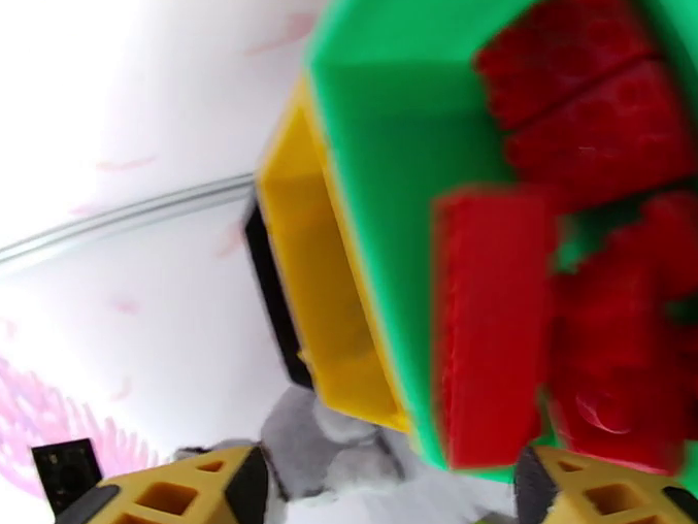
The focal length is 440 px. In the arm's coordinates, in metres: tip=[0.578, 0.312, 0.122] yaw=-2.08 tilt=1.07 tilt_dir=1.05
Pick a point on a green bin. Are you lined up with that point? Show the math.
Green bin: at (397, 124)
Spot straight below the gripper: (454, 443)
Error right in the image ≈ -0.071 m
Error up in the image ≈ 0.060 m
Image right, in the arm's axes = (cos(yaw), sin(yaw)) = (cos(-2.08), sin(-2.08)) = (-0.487, -0.873)
Image up, in the arm's axes = (-sin(yaw), cos(yaw)) = (0.873, -0.487)
Move = error right * image right + error up * image up = -0.071 * (-0.487, -0.873) + 0.060 * (0.873, -0.487) = (0.087, 0.033) m
Goal = tip + move = (0.578, 0.312) + (0.087, 0.033) = (0.665, 0.345) m
Distance to move = sqrt(0.087^2 + 0.033^2) = 0.093 m
Lined up (within 0.02 m)? 0.093 >= 0.02, so no
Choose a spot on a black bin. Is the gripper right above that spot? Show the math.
Black bin: at (271, 289)
Spot straight below the gripper: (454, 443)
Error right in the image ≈ -0.259 m
Error up in the image ≈ -0.099 m (measured parallel to the ground, though from here the point appears above the landing spot)
Image right, in the arm's axes = (cos(yaw), sin(yaw)) = (cos(-2.08), sin(-2.08)) = (-0.487, -0.873)
Image up, in the arm's axes = (-sin(yaw), cos(yaw)) = (0.873, -0.487)
Move = error right * image right + error up * image up = -0.259 * (-0.487, -0.873) + (-0.099) * (0.873, -0.487) = (0.040, 0.274) m
Goal = tip + move = (0.578, 0.312) + (0.040, 0.274) = (0.618, 0.586) m
Distance to move = sqrt(0.040^2 + 0.274^2) = 0.277 m
Lined up (within 0.02 m)? 0.277 >= 0.02, so no
